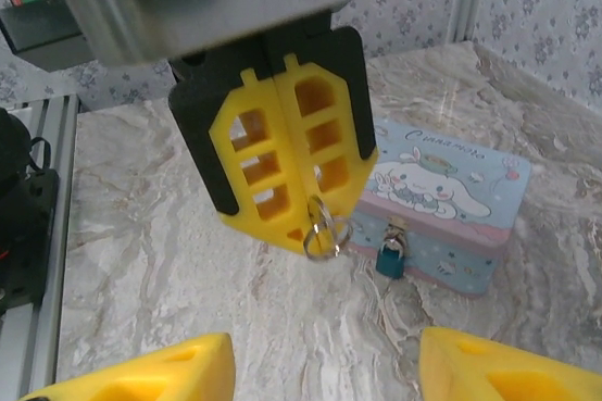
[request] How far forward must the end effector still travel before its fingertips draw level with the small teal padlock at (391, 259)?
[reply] Roughly 252 mm.
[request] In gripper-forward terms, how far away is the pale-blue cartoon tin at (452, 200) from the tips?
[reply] Roughly 260 mm.
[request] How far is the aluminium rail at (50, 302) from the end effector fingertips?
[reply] Roughly 389 mm.
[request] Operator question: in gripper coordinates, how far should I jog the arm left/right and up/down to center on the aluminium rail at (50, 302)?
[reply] Left: 248 mm, down: 186 mm.
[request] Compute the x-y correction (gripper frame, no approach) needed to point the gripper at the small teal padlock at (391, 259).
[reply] Right: 63 mm, down: 149 mm.
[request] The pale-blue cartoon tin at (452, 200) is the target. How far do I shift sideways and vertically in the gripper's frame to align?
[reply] Right: 113 mm, down: 94 mm.
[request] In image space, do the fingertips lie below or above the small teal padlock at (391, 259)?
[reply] Below.
